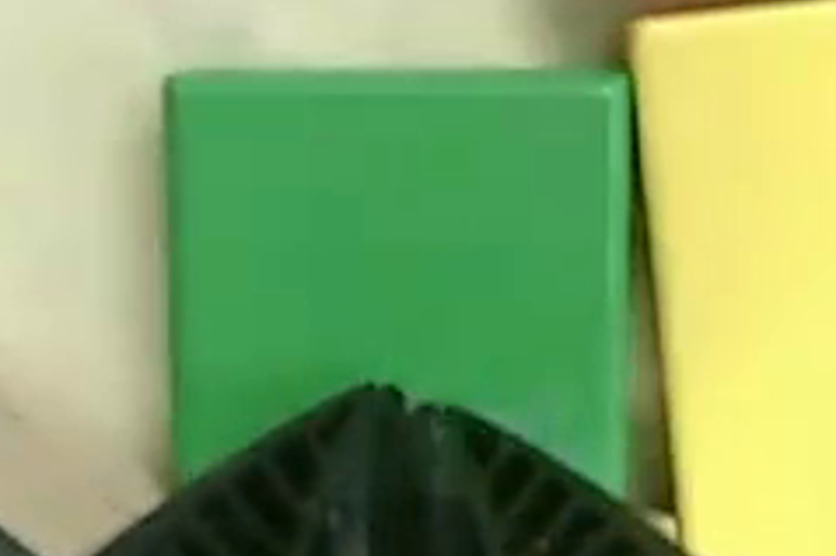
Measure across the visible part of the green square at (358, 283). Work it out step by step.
Physical size: about 3.5 cm
Opposite edges: (169, 283), (631, 283)
Size in pixels = 631 - 169 = 462 px
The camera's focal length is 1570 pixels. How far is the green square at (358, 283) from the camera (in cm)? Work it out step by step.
Depth = focal length * physical size / size in pixels = 1570 * 3.5 / 462 = 11.9 cm
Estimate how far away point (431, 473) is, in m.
0.113
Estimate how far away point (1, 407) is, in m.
0.120
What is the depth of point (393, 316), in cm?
11.9
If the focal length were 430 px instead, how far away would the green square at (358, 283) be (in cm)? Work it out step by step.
Depth = focal length * physical size / size in pixels = 430 * 3.5 / 462 = 3.3 cm
